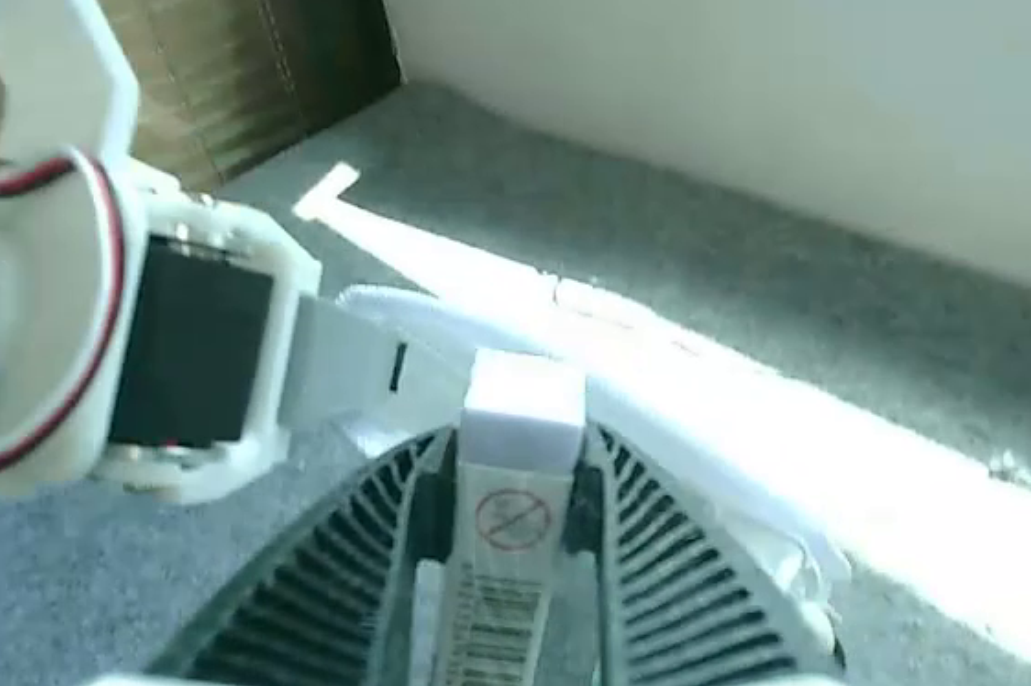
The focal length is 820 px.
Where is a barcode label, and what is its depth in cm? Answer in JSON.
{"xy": [494, 620], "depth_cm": 13.1}
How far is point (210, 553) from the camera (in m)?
0.407
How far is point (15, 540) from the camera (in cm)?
42.9
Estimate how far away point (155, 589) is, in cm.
39.5
